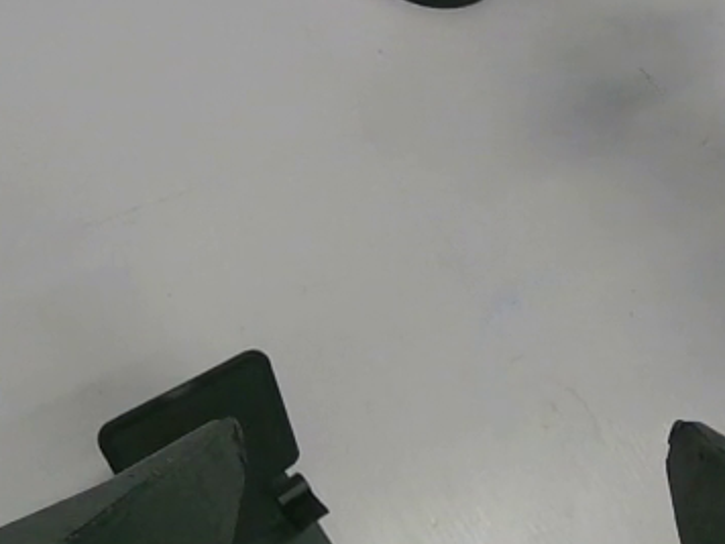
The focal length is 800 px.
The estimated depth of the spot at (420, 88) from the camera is 53.9 cm.
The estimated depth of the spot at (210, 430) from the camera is 14.1 cm.
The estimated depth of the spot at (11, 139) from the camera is 47.7 cm.
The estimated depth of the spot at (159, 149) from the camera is 48.8 cm.
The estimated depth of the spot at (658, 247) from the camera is 51.0 cm.
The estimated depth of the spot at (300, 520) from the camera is 35.4 cm.
